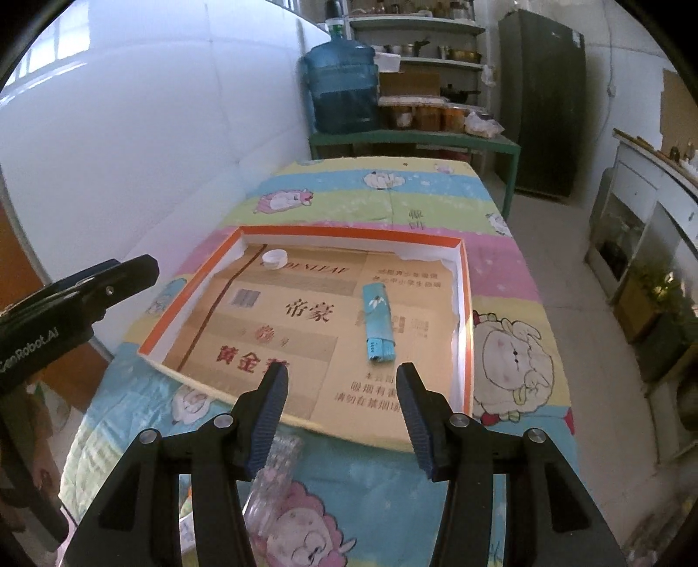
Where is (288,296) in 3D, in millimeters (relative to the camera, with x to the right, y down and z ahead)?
(-59, -1, 281)

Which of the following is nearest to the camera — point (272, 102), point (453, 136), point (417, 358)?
point (417, 358)

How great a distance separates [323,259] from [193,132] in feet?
1.120

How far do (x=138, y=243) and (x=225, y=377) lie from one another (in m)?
0.243

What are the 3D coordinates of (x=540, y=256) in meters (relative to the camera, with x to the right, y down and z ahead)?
(0.990, -0.207, 1.086)

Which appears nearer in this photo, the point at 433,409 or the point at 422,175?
the point at 433,409

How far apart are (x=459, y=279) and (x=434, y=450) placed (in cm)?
23.0

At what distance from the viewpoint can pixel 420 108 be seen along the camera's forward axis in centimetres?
80.6

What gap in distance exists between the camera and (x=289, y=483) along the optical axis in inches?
6.01

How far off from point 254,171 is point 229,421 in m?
0.628

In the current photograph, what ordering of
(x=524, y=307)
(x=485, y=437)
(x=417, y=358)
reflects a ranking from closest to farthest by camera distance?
(x=485, y=437)
(x=417, y=358)
(x=524, y=307)

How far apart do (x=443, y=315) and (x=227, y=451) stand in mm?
225

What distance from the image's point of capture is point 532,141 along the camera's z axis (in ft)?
4.278

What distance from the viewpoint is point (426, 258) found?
307 millimetres

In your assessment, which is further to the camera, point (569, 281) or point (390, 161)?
point (569, 281)

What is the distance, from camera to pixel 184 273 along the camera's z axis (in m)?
0.352

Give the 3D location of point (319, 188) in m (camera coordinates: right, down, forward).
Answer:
(-0.049, -0.219, 0.507)

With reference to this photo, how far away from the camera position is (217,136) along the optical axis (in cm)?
42.0

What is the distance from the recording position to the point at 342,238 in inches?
12.99

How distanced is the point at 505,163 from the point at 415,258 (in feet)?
6.768

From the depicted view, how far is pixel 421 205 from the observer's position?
41.7cm

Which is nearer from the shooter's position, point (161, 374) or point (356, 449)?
point (356, 449)

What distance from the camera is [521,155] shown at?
4.619 ft
